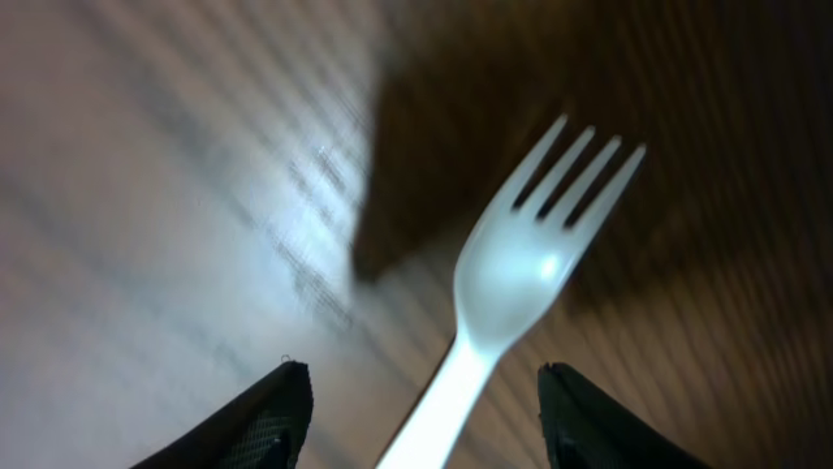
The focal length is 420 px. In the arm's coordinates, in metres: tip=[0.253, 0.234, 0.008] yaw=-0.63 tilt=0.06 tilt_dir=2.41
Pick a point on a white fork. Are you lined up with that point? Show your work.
White fork: pixel (522, 253)
Where the gripper would land: (420, 326)
Error right in the image ≈ 0.024 m
Error up in the image ≈ 0.025 m
Image right, in the arm's axes = (cos(yaw), sin(yaw)) = (cos(-0.63), sin(-0.63)) = (0.808, -0.589)
Image up, in the arm's axes = (-sin(yaw), cos(yaw)) = (0.589, 0.808)
Move = error right × image right + error up × image up = 0.024 × (0.808, -0.589) + 0.025 × (0.589, 0.808) = (0.034, 0.006) m
Target = tip + move = (0.253, 0.234) + (0.034, 0.006) = (0.287, 0.240) m
Distance to move = √(0.034² + 0.006²) = 0.035 m
Lined up (within 0.02 m)? 0.035 ≥ 0.02, so no
